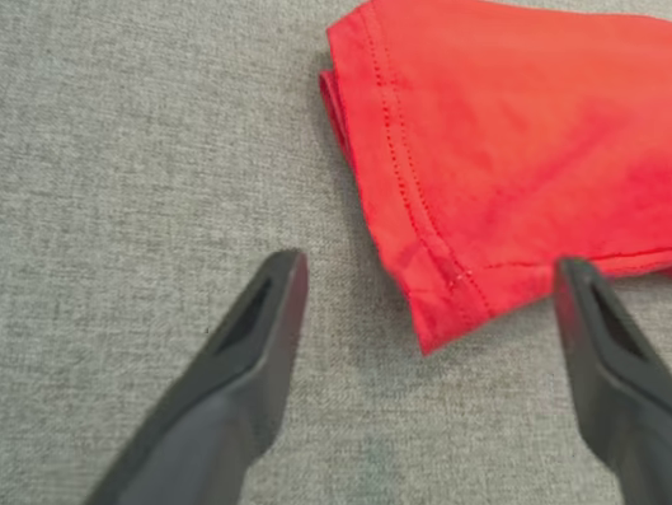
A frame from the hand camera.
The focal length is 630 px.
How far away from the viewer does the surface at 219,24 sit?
I'd estimate 19.8 centimeters.
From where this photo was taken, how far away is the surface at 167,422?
Roughly 7.8 centimeters.
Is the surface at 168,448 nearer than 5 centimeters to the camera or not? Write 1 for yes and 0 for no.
0
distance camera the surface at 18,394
13.4 centimeters or so.
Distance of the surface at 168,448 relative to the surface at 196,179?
Best guess: 10.3 centimeters.
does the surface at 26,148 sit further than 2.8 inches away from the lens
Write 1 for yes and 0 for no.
1
